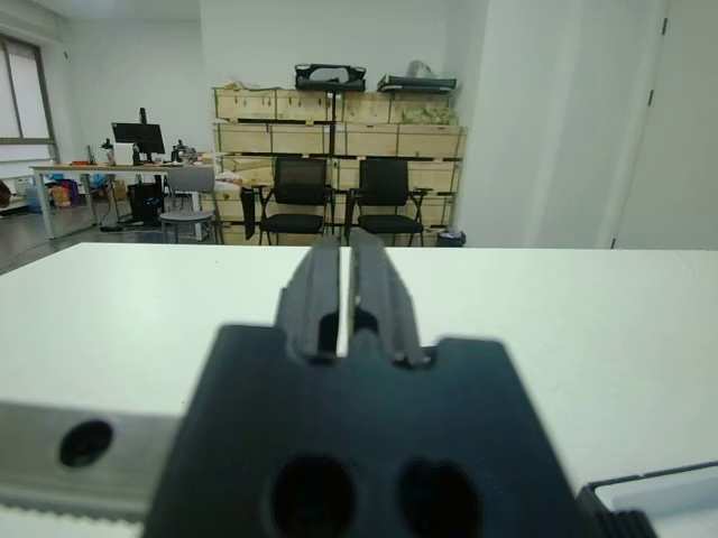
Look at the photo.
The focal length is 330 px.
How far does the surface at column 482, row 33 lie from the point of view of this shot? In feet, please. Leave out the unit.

7.7

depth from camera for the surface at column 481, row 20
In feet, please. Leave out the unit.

7.7

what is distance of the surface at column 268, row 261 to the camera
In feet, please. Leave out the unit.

1.9

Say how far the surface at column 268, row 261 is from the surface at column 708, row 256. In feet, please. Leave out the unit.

2.9

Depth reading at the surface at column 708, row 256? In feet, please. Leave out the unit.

2.2

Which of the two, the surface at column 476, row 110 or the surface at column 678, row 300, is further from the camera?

surface at column 476, row 110

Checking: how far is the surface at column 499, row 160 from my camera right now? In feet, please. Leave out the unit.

8.7

